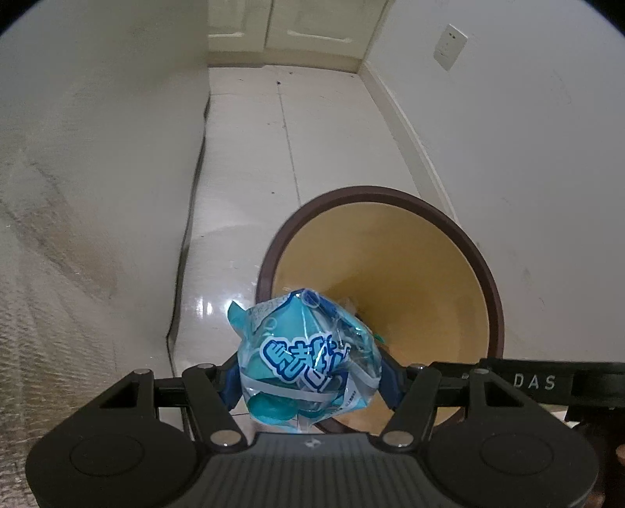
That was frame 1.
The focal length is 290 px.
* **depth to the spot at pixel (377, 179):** 25 inches.
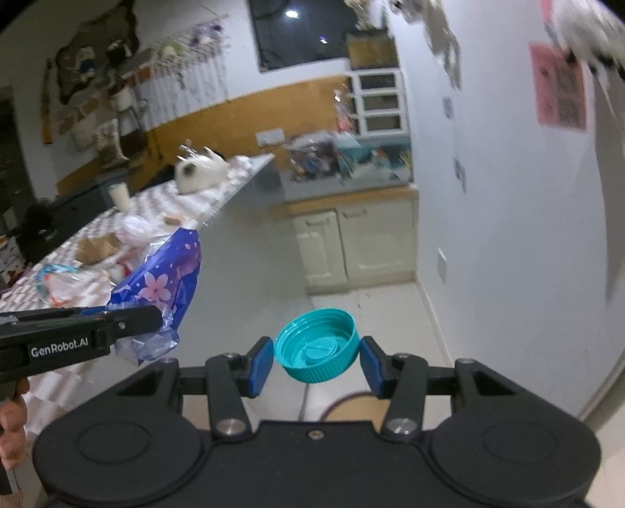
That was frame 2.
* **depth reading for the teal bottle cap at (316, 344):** 6 inches.
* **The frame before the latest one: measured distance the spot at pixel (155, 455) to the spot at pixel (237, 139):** 27 inches.
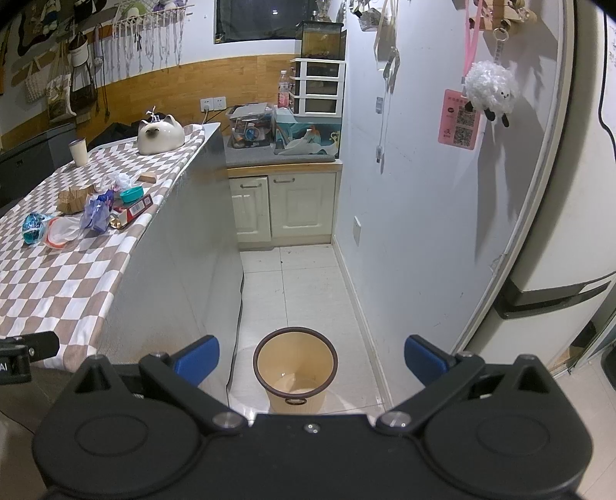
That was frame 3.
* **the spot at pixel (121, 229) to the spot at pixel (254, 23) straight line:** 67 inches.
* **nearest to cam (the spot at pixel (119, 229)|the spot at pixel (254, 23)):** The spot at pixel (119, 229).
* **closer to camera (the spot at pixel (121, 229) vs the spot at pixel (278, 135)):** The spot at pixel (121, 229).
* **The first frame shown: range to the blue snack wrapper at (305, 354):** 4 inches.
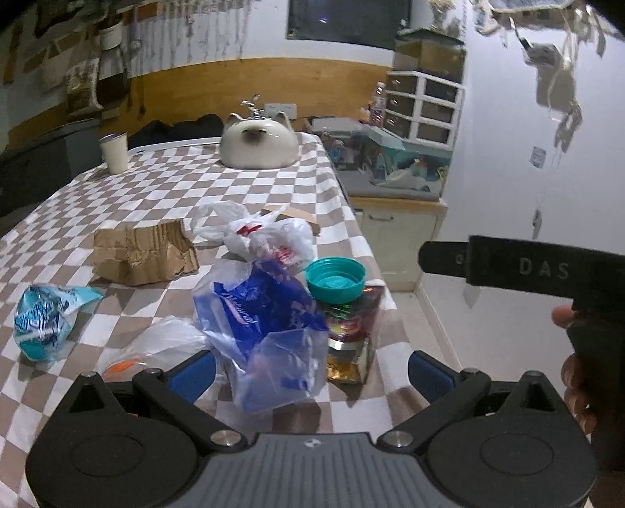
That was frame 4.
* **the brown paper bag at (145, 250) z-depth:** 10 inches.
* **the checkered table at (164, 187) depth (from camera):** 19 inches.
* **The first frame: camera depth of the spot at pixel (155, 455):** 2 inches.
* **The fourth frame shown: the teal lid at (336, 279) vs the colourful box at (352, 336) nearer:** The colourful box.
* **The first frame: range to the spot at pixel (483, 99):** 16 inches.
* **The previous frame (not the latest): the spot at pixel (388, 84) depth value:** 28 inches.
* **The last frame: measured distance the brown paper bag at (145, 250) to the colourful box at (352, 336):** 9 inches.
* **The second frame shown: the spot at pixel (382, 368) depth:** 4 inches.
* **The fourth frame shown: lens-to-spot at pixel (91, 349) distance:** 8 inches.
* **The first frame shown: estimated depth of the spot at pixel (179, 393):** 4 inches.
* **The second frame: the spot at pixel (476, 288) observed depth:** 27 inches.
